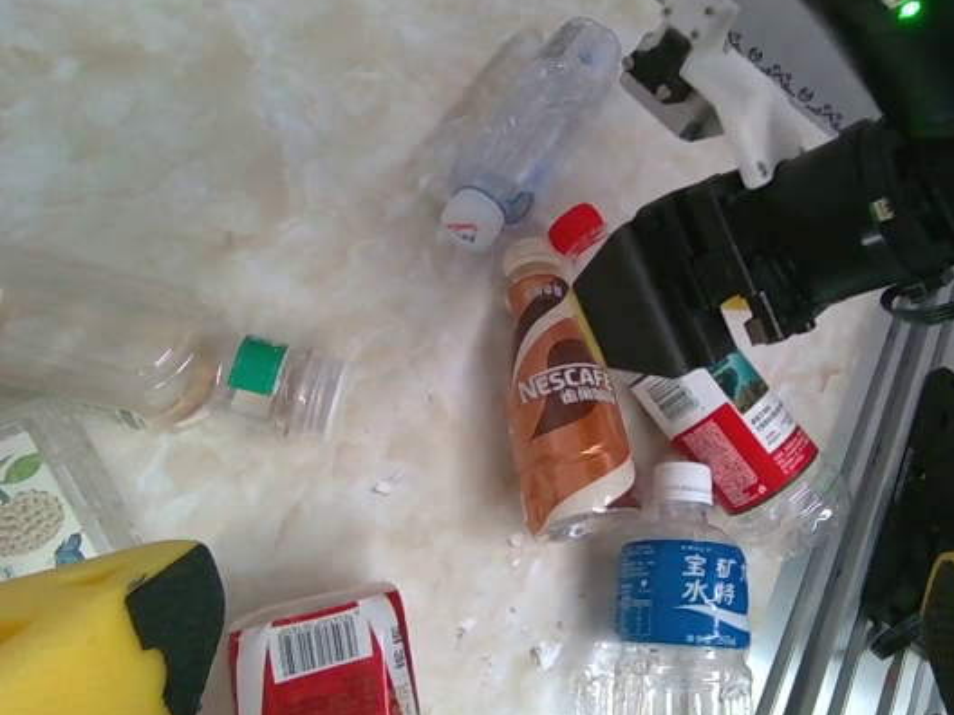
If the robot turned its wrist camera as little as possible so that the green-banded bottle at <201, 374> ended up dead centre, would it turn right or left?

left

Would you need to subtract from the red-label bottle at <327, 679>'s x-coordinate to reach the centre's x?

no

Would a gripper starting at the right edge of the image have less or more risk of hitting the red-label bottle at <327, 679> than one at the left edge?

less

